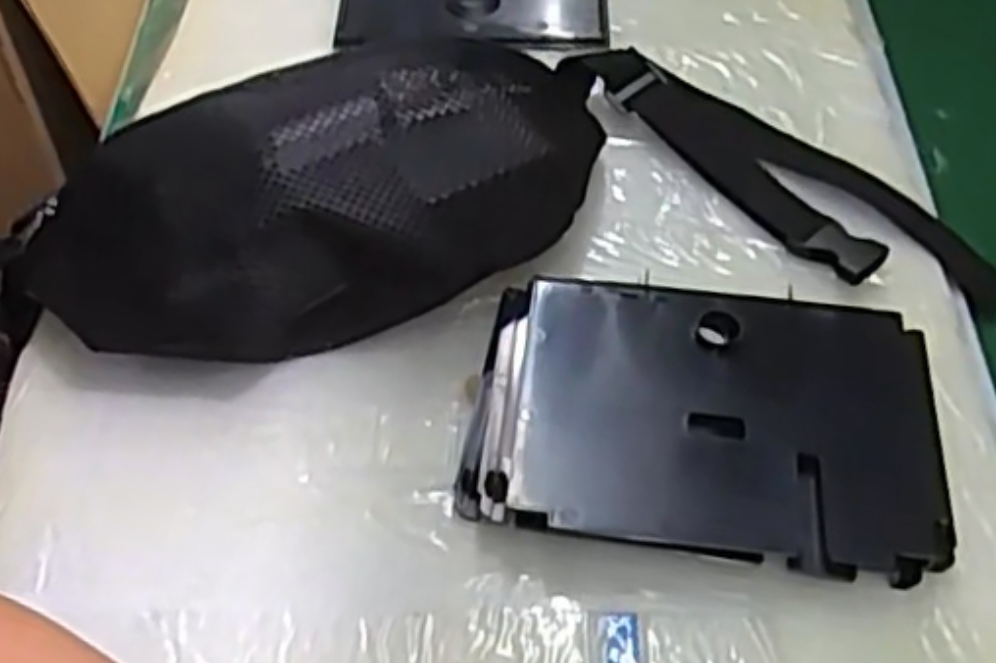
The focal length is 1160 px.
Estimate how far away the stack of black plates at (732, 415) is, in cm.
48.3
